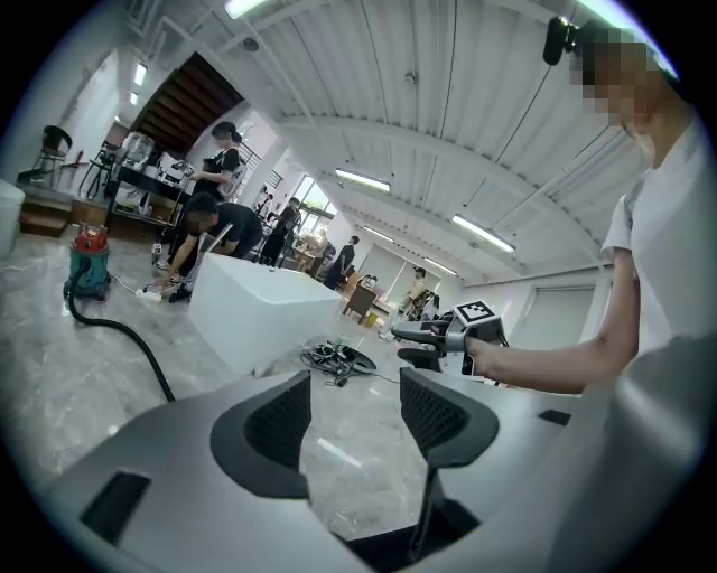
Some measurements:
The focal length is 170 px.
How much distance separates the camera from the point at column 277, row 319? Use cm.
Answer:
Somewhere near 103.9 cm.
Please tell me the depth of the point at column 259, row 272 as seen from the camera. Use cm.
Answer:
It's roughly 129.7 cm from the lens.
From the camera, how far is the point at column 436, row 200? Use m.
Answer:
It's roughly 2.819 m from the lens.
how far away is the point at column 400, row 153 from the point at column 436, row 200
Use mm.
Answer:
1151 mm or so.
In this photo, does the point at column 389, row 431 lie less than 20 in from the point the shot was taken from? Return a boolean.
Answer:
False
